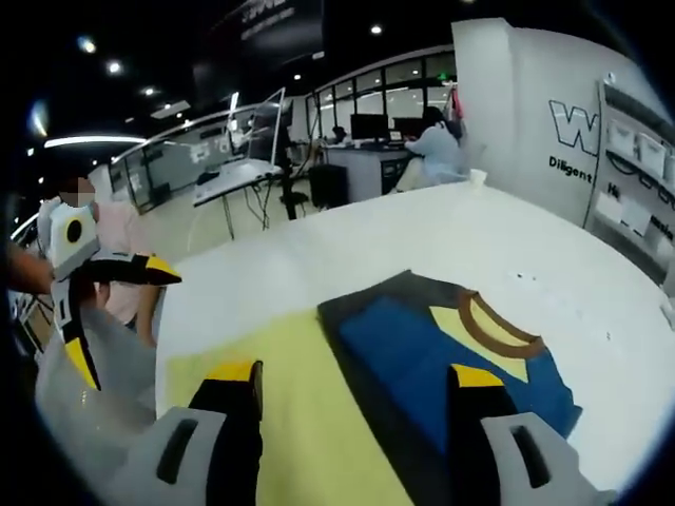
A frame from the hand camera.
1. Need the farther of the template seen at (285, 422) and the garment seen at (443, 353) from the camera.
garment
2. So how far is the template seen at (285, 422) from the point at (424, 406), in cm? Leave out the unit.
13.3
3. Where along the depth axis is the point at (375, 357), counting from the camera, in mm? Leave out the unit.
223
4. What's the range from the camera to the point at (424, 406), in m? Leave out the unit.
0.171
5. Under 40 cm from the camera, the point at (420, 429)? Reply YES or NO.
YES
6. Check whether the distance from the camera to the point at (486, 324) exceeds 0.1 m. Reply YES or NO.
YES
